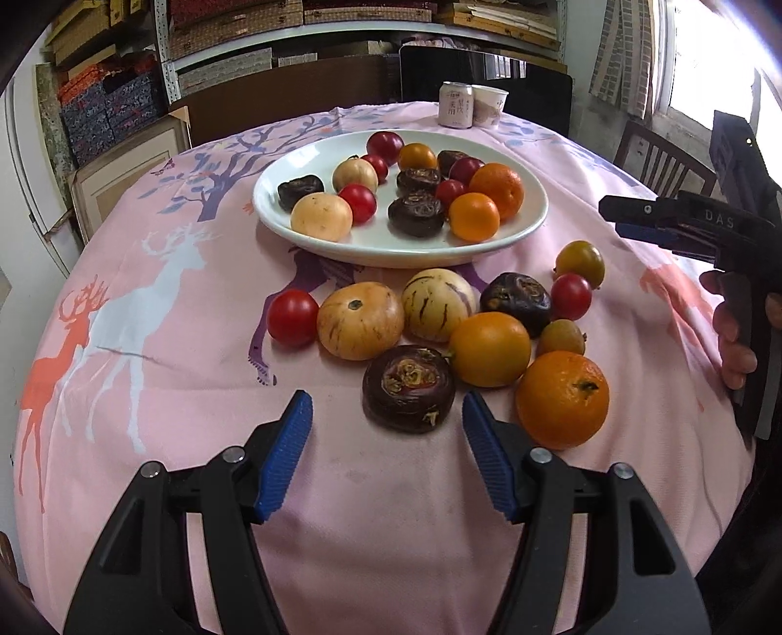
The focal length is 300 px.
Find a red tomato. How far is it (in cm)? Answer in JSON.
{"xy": [292, 323], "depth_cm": 14.7}
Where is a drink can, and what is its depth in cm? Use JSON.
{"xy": [454, 95], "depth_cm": 41.2}
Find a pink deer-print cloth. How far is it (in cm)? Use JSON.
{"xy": [386, 537], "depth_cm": 9.7}
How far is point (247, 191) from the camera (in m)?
0.296
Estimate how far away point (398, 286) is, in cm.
18.6
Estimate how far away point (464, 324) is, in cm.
13.5
